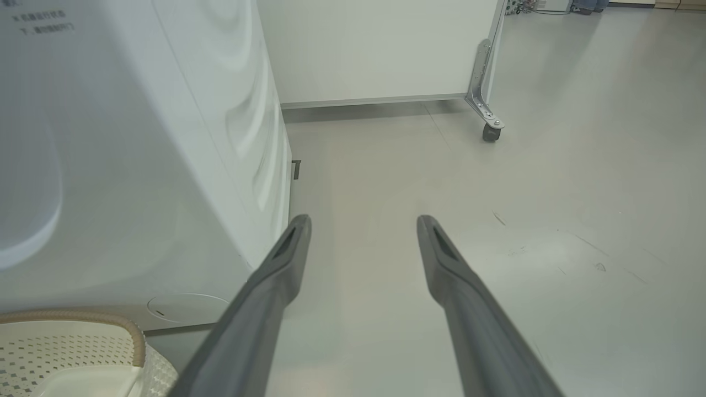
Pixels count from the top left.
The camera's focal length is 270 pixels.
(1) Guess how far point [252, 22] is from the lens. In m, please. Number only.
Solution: 0.42
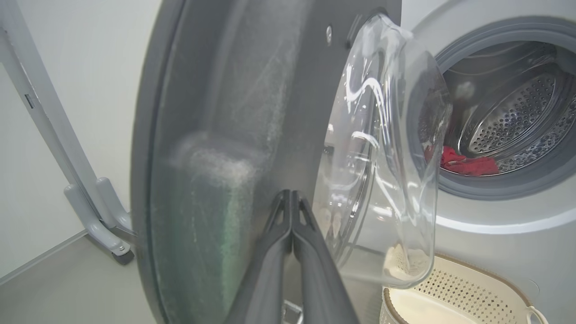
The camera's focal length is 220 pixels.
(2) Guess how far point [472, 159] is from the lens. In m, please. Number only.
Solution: 0.49
